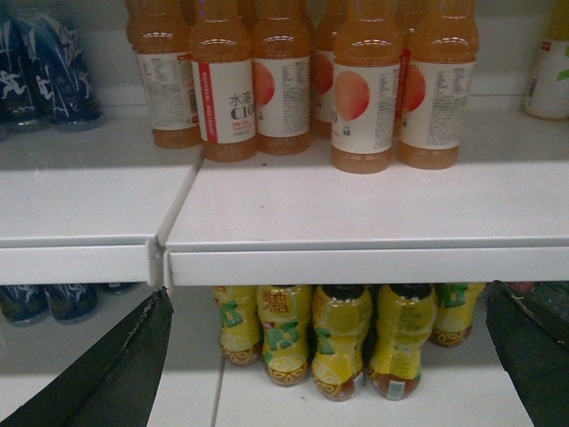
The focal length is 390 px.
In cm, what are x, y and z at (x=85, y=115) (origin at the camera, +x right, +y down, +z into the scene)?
(-26.7, -13.2, 52.3)

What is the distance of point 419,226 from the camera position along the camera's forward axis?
12.14 inches

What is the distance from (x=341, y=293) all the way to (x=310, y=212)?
0.121m

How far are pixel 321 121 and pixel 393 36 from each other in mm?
144

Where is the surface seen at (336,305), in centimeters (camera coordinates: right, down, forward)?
(5.5, 9.8, 40.7)

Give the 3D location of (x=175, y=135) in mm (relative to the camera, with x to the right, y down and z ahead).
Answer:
(-127, -91, 451)

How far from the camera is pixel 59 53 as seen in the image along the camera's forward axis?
1.577 feet

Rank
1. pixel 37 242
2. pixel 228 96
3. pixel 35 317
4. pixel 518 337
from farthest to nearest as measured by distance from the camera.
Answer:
pixel 35 317 → pixel 228 96 → pixel 37 242 → pixel 518 337

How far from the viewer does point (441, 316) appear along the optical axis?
0.528 meters

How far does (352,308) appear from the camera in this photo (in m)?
0.405

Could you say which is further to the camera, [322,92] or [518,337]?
[322,92]

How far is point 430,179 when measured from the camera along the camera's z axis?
378 mm

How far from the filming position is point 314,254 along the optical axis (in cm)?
29.5

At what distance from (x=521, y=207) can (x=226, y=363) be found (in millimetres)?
419

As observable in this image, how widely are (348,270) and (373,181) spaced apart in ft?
0.379

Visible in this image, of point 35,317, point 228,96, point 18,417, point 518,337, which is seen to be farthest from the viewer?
point 35,317

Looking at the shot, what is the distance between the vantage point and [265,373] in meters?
0.524

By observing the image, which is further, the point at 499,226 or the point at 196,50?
the point at 196,50

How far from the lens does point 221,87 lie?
1.269ft

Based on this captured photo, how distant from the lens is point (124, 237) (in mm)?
288

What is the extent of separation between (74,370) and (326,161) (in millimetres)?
369

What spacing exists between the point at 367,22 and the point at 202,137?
203 millimetres

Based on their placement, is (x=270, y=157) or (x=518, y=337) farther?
(x=270, y=157)
